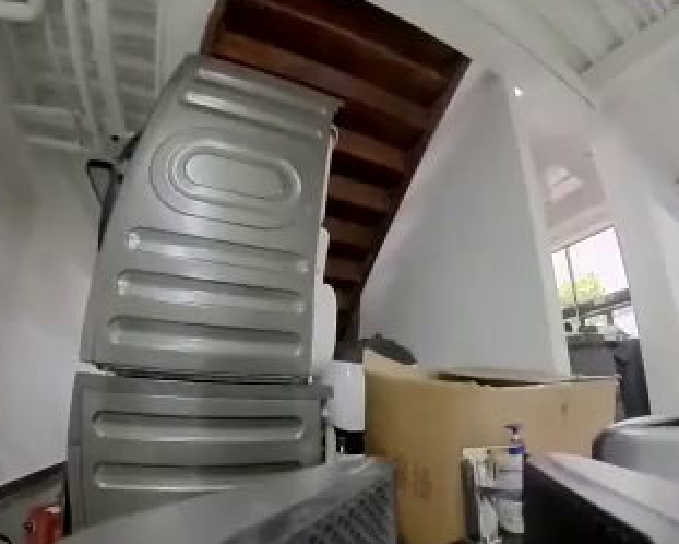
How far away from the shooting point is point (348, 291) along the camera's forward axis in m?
2.53

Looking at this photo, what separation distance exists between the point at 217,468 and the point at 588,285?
5192mm

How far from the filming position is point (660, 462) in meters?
0.08

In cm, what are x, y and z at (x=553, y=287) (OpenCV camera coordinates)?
(79.7, 5.4, 106.1)

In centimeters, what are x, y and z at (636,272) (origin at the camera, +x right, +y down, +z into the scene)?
(156.9, -1.9, 129.0)

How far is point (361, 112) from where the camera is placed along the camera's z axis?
1771mm

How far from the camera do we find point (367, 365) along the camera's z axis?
982 millimetres

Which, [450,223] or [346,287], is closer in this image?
[450,223]

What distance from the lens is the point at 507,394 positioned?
1.832 ft

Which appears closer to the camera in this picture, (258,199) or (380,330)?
(258,199)

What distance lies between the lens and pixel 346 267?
7.816ft

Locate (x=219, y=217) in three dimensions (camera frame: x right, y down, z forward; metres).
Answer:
(-0.277, -0.123, 0.787)

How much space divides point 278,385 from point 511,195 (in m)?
1.20

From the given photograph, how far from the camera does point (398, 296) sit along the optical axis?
206.7cm

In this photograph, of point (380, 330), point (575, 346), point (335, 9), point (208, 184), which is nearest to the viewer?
point (208, 184)

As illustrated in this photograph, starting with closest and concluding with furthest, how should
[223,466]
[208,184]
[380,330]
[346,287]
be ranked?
[223,466]
[208,184]
[380,330]
[346,287]

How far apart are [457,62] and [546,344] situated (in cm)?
157.2

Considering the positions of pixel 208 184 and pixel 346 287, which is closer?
pixel 208 184

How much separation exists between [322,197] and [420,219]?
1.21m

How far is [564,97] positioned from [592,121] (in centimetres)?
31.6

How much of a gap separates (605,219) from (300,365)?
170.65 inches

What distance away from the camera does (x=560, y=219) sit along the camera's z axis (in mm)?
3464

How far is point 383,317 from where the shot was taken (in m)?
2.23
